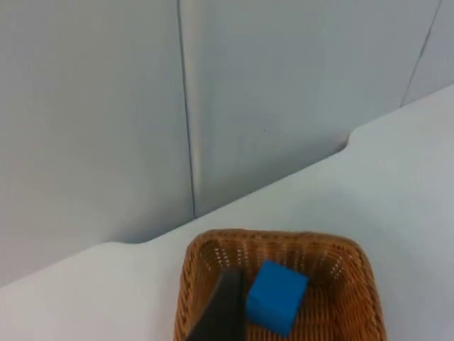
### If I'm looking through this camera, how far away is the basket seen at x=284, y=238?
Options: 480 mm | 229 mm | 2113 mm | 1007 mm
480 mm

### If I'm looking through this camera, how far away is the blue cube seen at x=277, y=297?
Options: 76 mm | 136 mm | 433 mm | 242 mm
433 mm

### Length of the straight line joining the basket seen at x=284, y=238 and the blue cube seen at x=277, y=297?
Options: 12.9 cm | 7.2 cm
7.2 cm

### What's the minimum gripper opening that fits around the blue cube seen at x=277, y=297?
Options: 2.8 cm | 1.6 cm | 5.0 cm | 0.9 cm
5.0 cm

